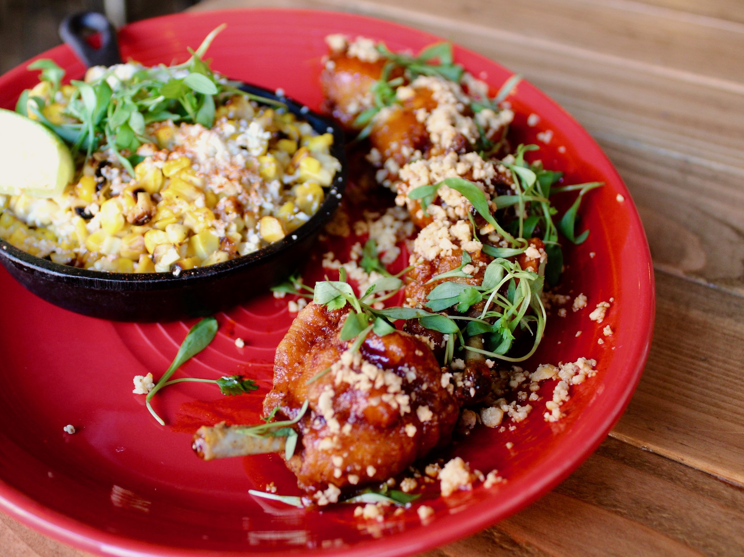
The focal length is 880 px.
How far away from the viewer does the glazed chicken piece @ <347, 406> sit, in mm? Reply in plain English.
The camera sees the glazed chicken piece @ <347, 406> at a depth of 279 millimeters.

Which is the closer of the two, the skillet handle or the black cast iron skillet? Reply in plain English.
Of the skillet handle and the black cast iron skillet, the shallower in depth is the black cast iron skillet.

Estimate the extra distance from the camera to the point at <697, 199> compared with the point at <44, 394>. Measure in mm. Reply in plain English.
Relative to the point at <44, 394>, the point at <697, 199> is further back by 78 millimeters.

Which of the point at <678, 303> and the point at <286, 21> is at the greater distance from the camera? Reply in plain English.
Between the point at <678, 303> and the point at <286, 21>, the object deeper in the scene is the point at <286, 21>.

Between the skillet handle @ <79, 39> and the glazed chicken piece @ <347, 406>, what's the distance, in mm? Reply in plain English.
Measured point to point, the skillet handle @ <79, 39> and the glazed chicken piece @ <347, 406> are 247 millimeters apart.

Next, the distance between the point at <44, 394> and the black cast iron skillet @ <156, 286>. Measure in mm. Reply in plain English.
Measured in 3D, the distance from the point at <44, 394> to the black cast iron skillet @ <156, 286> is 59 millimeters.

